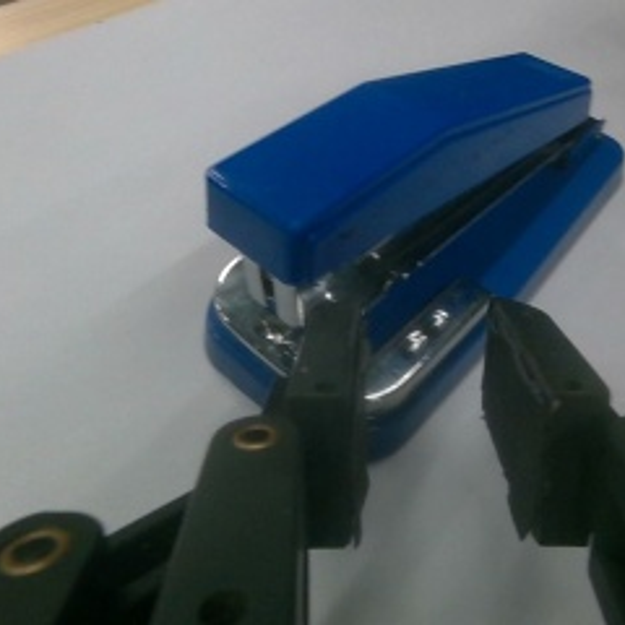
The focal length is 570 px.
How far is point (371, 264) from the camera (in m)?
0.12
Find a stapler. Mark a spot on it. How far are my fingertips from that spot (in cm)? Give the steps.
Where the fingertips would meet: at (418, 350), depth ≈ 11.4 cm
Stapler: at (404, 201), depth ≈ 10.4 cm
Forward = object depth - fingertip depth = 10.4 - 11.4 = -1.0 cm
Right of the fingertips ≈ -0.3 cm
Down from the fingertips ≈ -2.8 cm
Distance = √(forward² + right² + down²) = √((-1.0)² + (-0.3)² + (-2.8)²) = 3.0 cm
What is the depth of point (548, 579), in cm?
10.7
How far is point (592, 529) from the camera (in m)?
0.07
